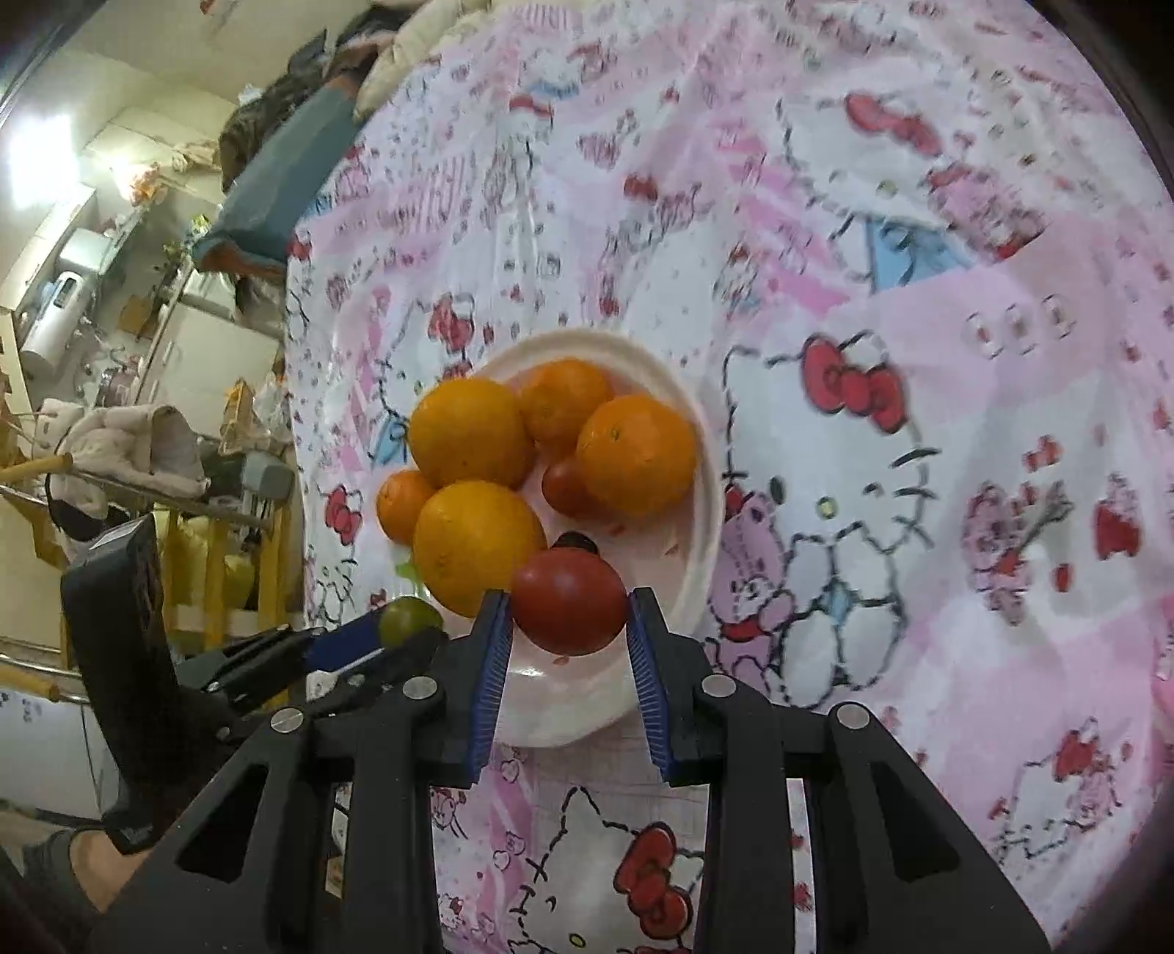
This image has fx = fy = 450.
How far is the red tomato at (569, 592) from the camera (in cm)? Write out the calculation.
True size ≈ 2.9 cm
Edge pixels: (569, 547), (569, 654)
Apparent size = 654 − 547 = 107 px
Distance = focal length × true size / apparent size = 450 × 2.9 / 107 = 12.2 cm
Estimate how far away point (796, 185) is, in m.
0.16
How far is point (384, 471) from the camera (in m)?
0.29
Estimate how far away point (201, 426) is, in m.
1.77
